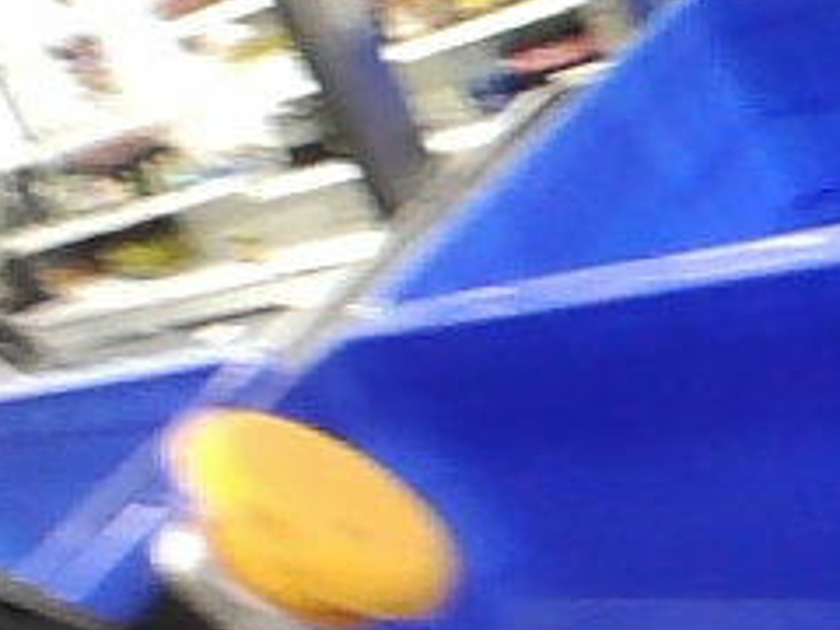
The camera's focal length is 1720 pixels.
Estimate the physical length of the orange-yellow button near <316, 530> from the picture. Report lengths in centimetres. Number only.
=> 3.9
